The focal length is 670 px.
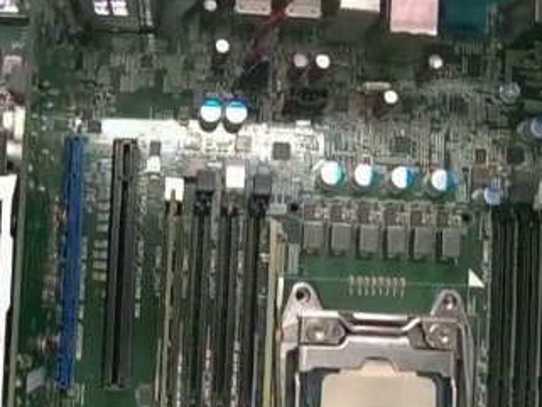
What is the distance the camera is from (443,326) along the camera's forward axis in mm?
252

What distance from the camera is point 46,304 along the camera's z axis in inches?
7.87

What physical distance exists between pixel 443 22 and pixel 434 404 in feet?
0.471

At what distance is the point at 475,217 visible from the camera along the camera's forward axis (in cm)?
26.3

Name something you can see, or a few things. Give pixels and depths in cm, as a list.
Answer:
- motherboard [184,151]: 25.1 cm

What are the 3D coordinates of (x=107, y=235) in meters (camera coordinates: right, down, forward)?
(-0.061, 0.012, 0.243)

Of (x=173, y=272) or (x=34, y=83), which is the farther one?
(x=173, y=272)

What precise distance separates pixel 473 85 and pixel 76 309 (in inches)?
6.85

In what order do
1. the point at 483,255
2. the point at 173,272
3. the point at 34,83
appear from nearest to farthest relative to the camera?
the point at 34,83 < the point at 173,272 < the point at 483,255

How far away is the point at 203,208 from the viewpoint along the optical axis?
0.798 ft

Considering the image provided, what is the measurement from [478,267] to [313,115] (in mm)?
86

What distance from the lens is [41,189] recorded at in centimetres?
18.8

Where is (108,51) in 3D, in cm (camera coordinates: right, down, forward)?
(-6.1, -5.7, 25.4)

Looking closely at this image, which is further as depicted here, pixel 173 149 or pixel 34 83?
pixel 173 149

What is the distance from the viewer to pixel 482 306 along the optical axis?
25.8 cm

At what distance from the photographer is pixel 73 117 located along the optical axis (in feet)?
0.778

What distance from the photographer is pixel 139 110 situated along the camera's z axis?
0.252 meters

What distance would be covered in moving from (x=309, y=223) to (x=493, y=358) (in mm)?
87
